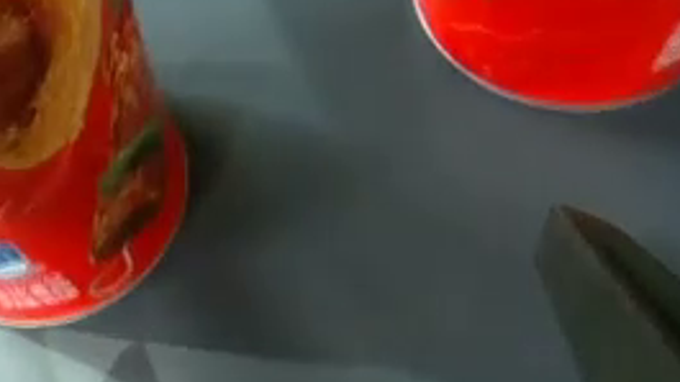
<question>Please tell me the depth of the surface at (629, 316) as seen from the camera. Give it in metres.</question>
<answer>0.109</answer>
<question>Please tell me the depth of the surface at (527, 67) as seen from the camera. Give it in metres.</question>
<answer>0.192</answer>
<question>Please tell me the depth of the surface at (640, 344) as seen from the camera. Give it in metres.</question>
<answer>0.107</answer>
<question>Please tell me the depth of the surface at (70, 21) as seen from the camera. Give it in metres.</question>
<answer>0.111</answer>
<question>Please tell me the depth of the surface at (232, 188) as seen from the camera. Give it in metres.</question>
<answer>0.191</answer>
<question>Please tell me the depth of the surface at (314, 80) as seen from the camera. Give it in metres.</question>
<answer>0.205</answer>
